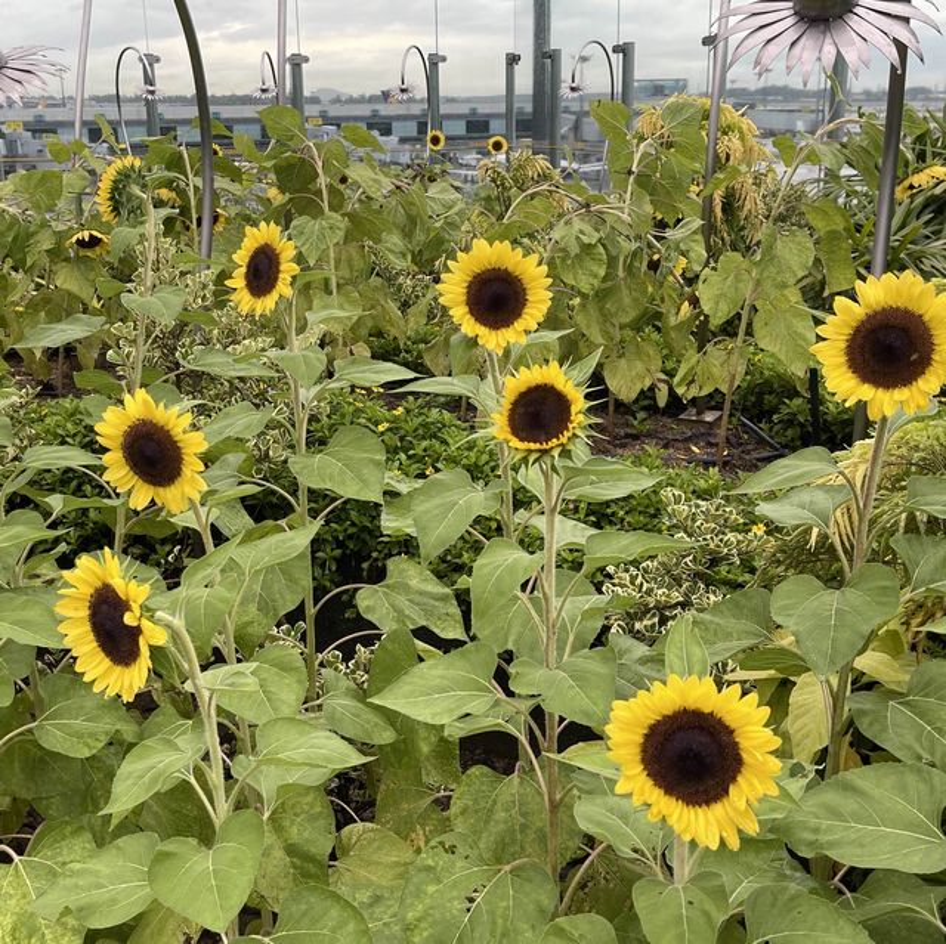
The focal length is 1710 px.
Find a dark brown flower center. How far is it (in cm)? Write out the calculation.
Position in the image: (692, 757)
Endpoints: (651, 726), (730, 785)
Span in pixels = √((730 - 651)² + (785 - 726)²) = 99 px
Actual span ≈ 8.4 cm
Distance = focal length × actual span / span in pixels = 1710 × 8.4 / 99 = 145.1 cm
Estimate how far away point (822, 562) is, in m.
2.40
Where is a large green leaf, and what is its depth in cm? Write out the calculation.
Position in the image: (444, 686)
Endpoints: (374, 703), (495, 667)
Span in pixels = √((495 - 374)² + (703 - 667)²) = 126 px
Actual span ≈ 13.3 cm
Distance = focal length × actual span / span in pixels = 1710 × 13.3 / 126 = 180.5 cm
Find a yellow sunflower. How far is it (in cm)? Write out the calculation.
Position in the image: (695, 757)
Endpoints: (628, 699), (757, 822)
Span in pixels = √((757 - 628)² + (822 - 699)²) = 178 px
Actual span ≈ 15.0 cm
Distance = focal length × actual span / span in pixels = 1710 × 15.0 / 178 = 144.1 cm
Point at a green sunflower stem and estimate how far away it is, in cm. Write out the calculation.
Position in the image: (550, 662)
Endpoints: (547, 455), (556, 881)
Span in pixels = √((556 - 547)² + (881 - 455)²) = 426 px
Actual span ≈ 45.7 cm
Distance = focal length × actual span / span in pixels = 1710 × 45.7 / 426 = 183.4 cm
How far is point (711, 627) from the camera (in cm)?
195.4
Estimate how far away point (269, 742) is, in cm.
172.9
